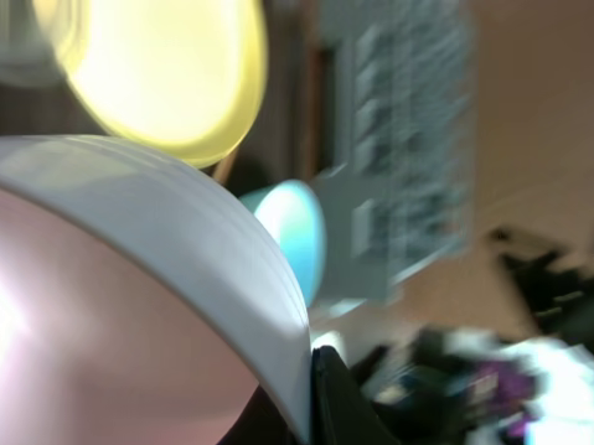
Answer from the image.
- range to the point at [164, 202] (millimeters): 79
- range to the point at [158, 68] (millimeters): 272
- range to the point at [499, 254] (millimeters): 371
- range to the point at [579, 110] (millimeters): 843
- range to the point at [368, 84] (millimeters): 443
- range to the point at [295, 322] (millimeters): 91
